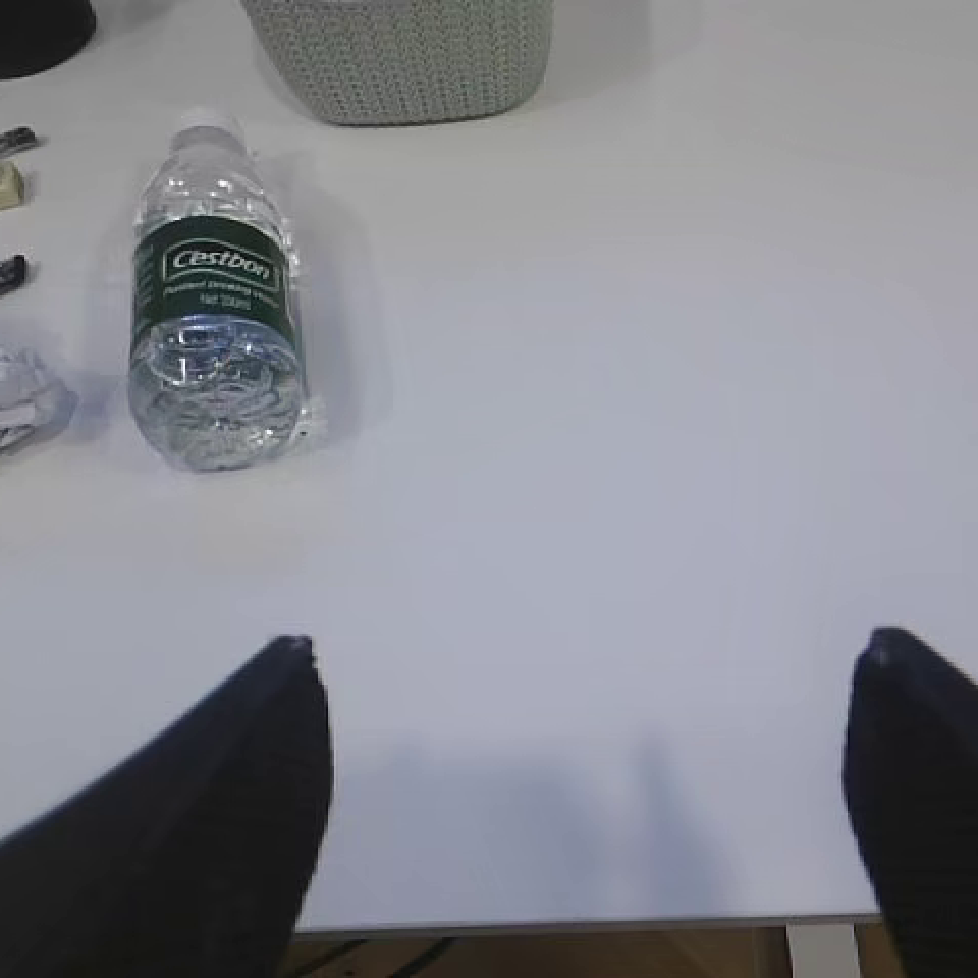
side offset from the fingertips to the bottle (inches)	left by 5.2
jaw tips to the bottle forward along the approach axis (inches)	10.4
